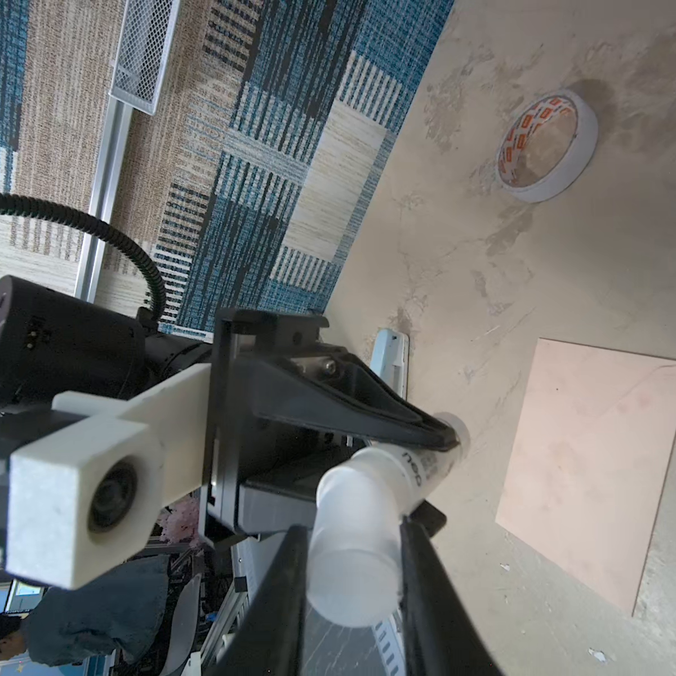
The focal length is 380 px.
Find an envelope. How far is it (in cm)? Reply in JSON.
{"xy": [592, 468], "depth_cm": 28.6}
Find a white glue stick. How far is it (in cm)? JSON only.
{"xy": [415, 468], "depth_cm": 13.0}
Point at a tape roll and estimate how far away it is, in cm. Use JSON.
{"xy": [548, 147], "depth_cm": 37.3}
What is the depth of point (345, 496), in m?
0.104
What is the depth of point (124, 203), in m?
0.609
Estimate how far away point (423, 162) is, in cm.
55.3
